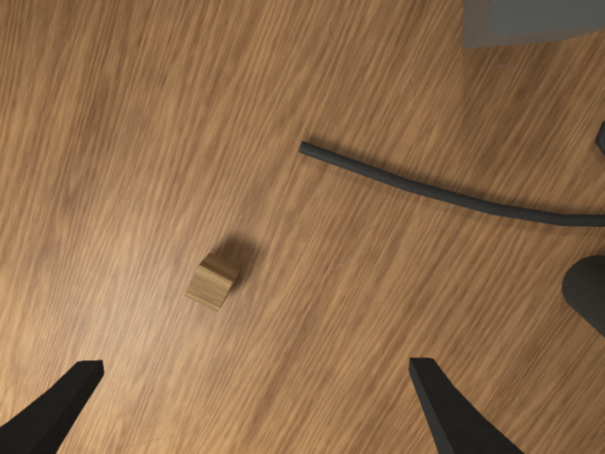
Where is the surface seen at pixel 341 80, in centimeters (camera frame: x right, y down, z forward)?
(2.1, -7.7, 24.2)

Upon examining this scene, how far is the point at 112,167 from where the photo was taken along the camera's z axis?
0.874 ft

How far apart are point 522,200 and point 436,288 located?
6.8cm

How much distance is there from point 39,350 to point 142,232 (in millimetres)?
116

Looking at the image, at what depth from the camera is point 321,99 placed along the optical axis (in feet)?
0.804

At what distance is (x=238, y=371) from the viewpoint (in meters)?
0.295

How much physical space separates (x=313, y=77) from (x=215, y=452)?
0.834 ft

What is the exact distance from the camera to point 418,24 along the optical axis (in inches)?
9.08

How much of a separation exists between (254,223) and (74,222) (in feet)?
0.367

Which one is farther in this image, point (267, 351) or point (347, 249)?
point (267, 351)

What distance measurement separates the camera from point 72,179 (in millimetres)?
271

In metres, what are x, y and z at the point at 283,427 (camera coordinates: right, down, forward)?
(-0.013, 0.133, 0.303)

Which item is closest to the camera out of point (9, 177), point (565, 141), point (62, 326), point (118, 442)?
point (565, 141)

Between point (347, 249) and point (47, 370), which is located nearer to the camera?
point (347, 249)

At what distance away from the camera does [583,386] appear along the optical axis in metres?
0.275

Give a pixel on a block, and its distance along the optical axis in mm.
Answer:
(213, 282), 256 mm

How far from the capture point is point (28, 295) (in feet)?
0.968

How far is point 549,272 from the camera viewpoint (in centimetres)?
25.8
